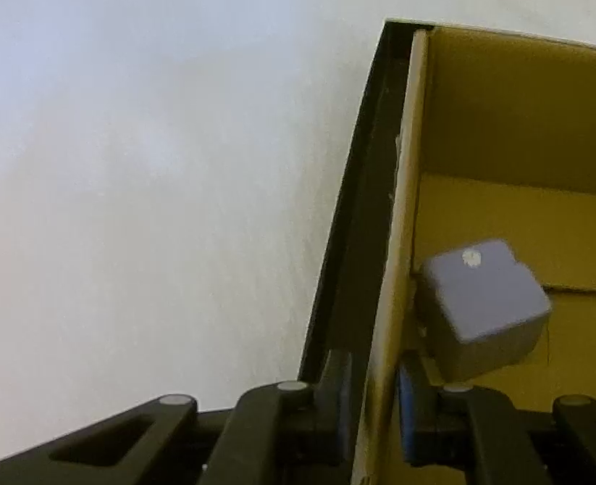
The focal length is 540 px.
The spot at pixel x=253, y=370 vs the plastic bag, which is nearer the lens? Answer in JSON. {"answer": null}
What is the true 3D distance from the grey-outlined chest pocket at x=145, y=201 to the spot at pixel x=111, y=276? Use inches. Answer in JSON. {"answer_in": null}
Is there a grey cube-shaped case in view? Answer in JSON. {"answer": true}
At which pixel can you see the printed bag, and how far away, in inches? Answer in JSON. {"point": null, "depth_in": null}
